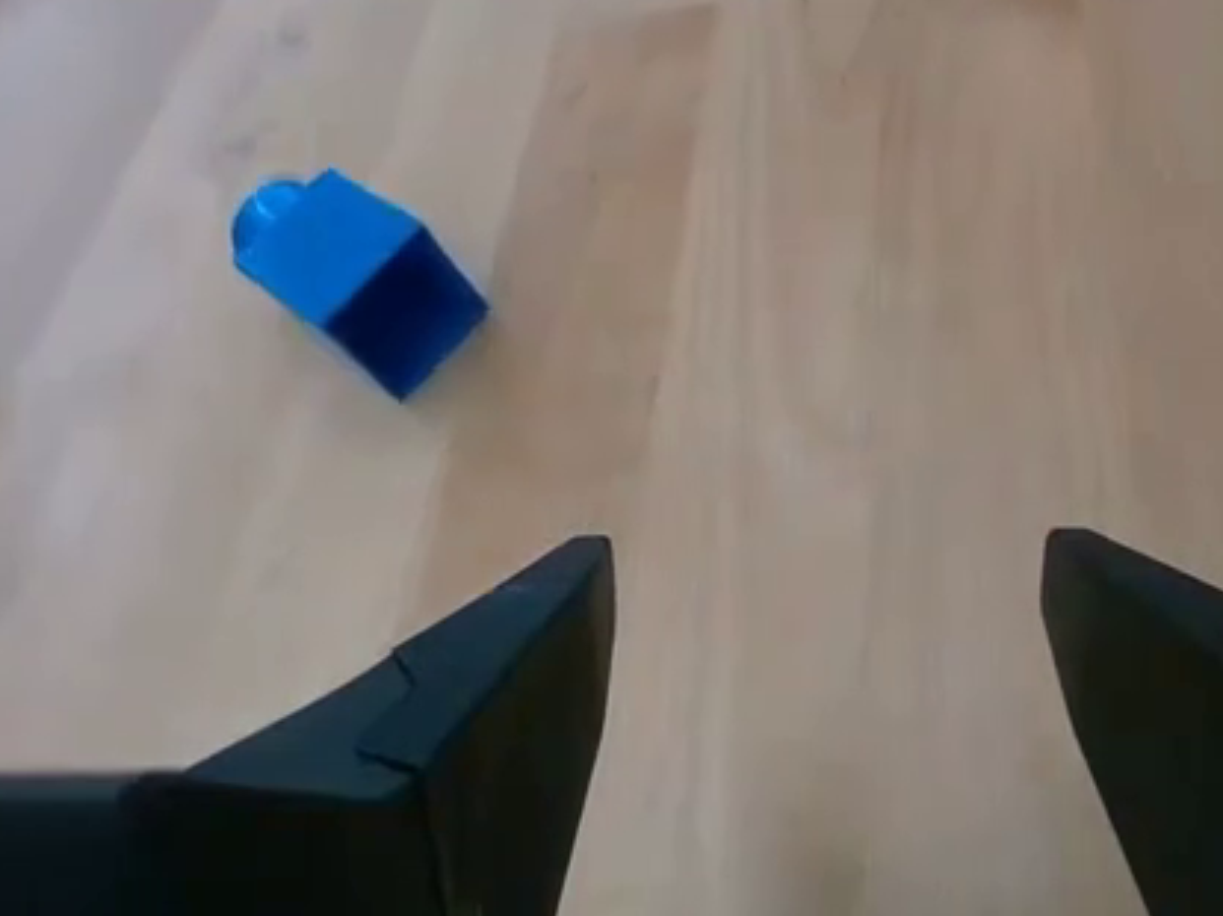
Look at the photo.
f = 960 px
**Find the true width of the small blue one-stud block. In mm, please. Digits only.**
31

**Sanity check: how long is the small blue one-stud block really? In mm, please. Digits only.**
60

